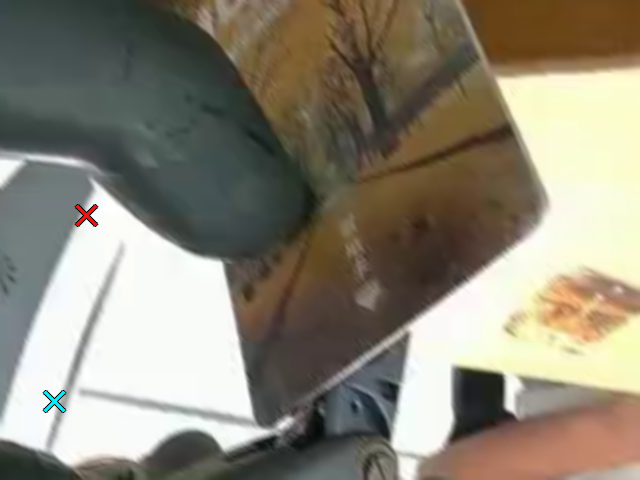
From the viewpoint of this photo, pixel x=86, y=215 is 1390 millimeters away.
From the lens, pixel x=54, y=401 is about 1417 millimeters away.
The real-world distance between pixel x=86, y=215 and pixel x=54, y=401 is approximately 318 millimeters.
